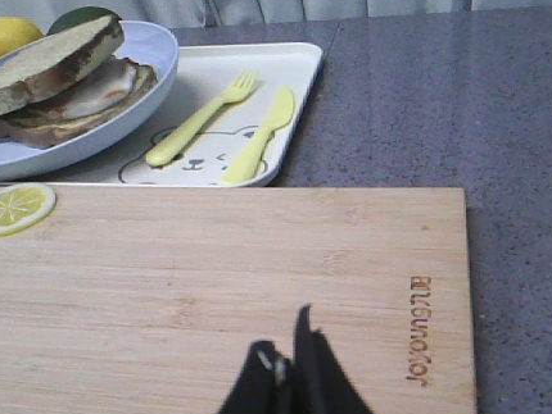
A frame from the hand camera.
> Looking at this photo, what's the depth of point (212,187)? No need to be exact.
around 0.42 m
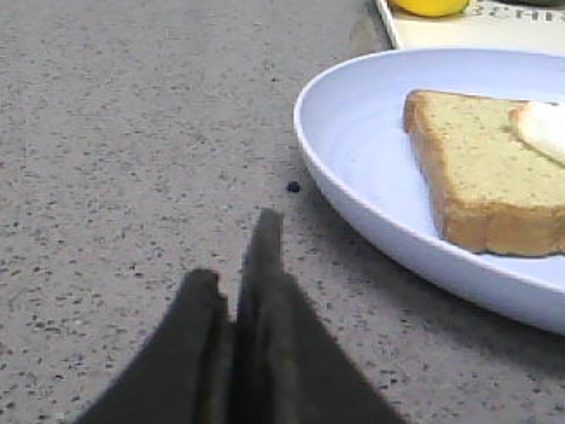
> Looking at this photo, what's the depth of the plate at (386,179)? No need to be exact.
around 0.35 m
